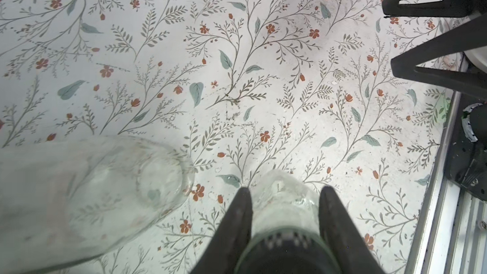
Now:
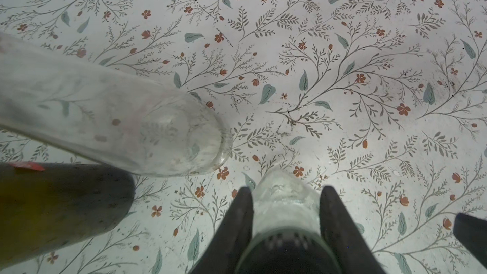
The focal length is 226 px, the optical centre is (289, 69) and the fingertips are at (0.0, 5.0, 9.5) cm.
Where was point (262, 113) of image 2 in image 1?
[203, 113]
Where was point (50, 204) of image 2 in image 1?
out of view
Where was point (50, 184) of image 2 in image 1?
out of view
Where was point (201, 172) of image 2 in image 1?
[174, 206]
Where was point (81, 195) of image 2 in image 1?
out of view
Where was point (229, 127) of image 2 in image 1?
[178, 146]
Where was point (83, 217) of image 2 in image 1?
out of view
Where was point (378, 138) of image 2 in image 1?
[309, 66]
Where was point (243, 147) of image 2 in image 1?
[203, 155]
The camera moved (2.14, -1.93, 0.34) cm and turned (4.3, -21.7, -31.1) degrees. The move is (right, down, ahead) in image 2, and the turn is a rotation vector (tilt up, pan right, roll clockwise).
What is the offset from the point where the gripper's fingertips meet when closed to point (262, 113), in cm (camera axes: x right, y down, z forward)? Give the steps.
Same point in image 1: (203, 113)
Lens distortion: small
Without the rotation = (203, 113) rotated by (-4.3, 21.7, 31.1) degrees = (274, 100)
Parallax in y = 100 - 113 = -13 px
Pixels from centre = 100 - 69 = 31 px
Depth = (focal length * move down - pixels from centre * move ahead) / parallax = (226 * (-1.93) - 31 * 0.34) / (-13) = (-436.18 - 10.54) / (-13) = -446.72 / (-13) = 34.4 cm
Right of the camera: about -4.2 cm
Down from the camera: about 6.3 cm
Offset = (right, down, depth) - fingertips = (-4.2, 6.3, 34.4) - (0.0, 5.0, 9.5) = (-4.2, 1.3, 24.9) cm
If I closed now, would that point be between the fingertips? no
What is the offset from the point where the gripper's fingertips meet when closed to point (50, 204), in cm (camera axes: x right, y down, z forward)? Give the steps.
Same point in image 1: out of view, so can't triangulate
Estimated depth: about 20.1 cm
Right of the camera: about -21.3 cm
Down from the camera: about 11.4 cm
Offset = (right, down, depth) - fingertips = (-21.3, 11.4, 20.1) - (0.0, 5.0, 9.5) = (-21.3, 6.4, 10.6) cm
If I closed now, would that point be between the fingertips? no
